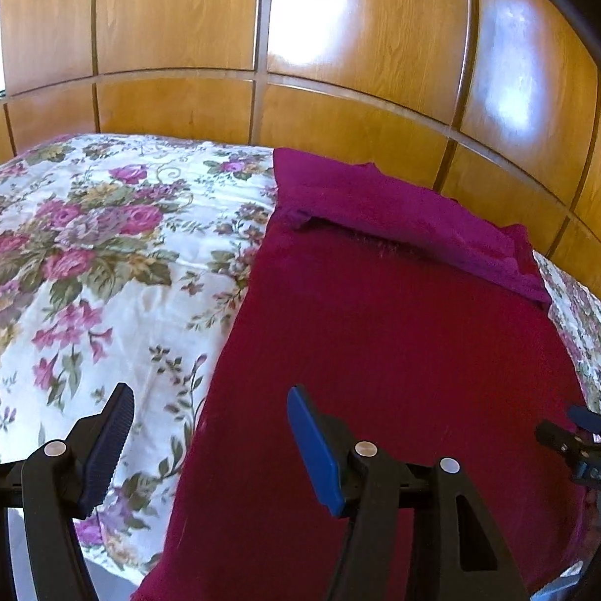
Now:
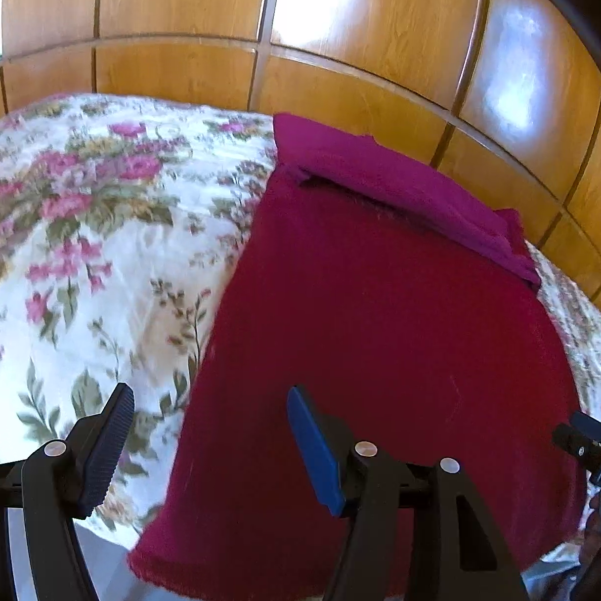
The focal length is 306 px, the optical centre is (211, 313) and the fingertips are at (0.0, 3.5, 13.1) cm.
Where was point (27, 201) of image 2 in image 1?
[32, 257]
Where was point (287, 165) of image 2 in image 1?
[286, 208]
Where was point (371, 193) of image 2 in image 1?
[372, 230]
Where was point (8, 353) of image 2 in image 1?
[19, 415]
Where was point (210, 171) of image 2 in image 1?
[210, 218]
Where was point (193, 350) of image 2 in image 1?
[189, 417]
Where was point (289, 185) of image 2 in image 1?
[288, 230]
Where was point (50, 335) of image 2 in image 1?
[57, 402]
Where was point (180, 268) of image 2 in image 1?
[178, 332]
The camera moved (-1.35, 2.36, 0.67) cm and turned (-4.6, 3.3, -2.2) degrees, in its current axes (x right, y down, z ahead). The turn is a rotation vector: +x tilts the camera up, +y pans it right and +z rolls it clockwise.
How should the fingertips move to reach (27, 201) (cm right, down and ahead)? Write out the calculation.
Same point in image 1: (32, 257)
Lens distortion: too large to triangulate
Depth by eye ≈ 22.7 cm
Right of the camera ≈ -16.7 cm
Down from the camera ≈ -10.1 cm
Offset = (right, down, depth) − fingertips = (-16.7, -10.1, 22.7) − (0.0, 3.5, 13.1) = (-16.7, -13.6, 9.6) cm
Would the fingertips close on that exact spot? no
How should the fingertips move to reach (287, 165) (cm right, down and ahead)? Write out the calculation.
Same point in image 1: (286, 208)
Lens distortion: too large to triangulate
Depth by eye ≈ 28.4 cm
Right of the camera ≈ 7.9 cm
Down from the camera ≈ -15.4 cm
Offset = (right, down, depth) − fingertips = (7.9, -15.4, 28.4) − (0.0, 3.5, 13.1) = (7.9, -18.9, 15.3) cm
Would the fingertips close on that exact spot? no
